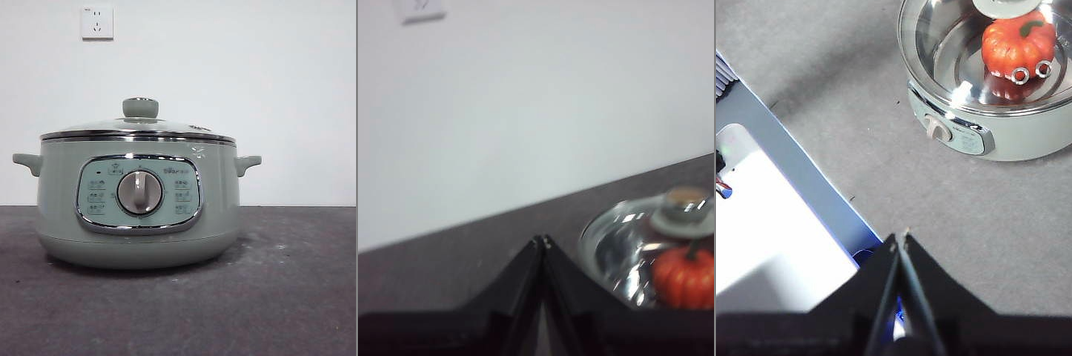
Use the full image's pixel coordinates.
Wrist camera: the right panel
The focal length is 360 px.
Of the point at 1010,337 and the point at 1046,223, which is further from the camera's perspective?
the point at 1046,223

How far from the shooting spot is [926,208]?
0.473 meters

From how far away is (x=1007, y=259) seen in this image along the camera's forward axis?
426 mm

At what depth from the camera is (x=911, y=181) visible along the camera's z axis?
0.490 m

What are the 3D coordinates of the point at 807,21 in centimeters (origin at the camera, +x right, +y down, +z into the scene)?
(-15.2, -27.3, 63.7)

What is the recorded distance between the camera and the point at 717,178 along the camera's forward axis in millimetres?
558

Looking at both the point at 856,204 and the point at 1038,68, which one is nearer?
the point at 1038,68

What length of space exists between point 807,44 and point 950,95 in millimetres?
355

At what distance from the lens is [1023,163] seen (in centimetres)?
45.7

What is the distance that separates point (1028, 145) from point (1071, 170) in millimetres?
88

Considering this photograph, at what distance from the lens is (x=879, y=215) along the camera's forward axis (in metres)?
0.485

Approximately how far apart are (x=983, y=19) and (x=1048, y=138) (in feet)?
0.652

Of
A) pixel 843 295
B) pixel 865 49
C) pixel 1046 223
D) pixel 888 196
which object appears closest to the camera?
pixel 843 295

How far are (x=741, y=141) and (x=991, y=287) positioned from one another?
0.427 m

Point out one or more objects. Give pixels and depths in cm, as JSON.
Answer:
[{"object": "pumpkin", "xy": [1018, 46], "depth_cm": 38.7}]

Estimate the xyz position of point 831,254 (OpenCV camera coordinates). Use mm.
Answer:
(-81, 100, 477)

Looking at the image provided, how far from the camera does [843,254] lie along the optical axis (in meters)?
0.471

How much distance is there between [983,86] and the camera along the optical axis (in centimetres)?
47.4
